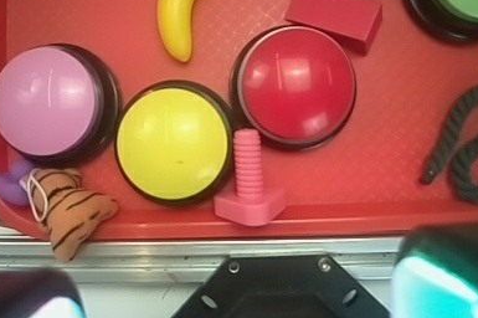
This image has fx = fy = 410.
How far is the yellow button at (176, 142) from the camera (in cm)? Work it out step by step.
Real size ≈ 7.4 cm
Edge pixels: (116, 142), (231, 142)
Size in the image = 231 - 116 = 115 px
Depth = focal length × real size / size in the image = 410 × 7.4 / 115 = 26.4 cm
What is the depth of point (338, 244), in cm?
28.4
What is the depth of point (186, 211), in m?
0.28
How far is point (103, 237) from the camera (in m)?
0.28
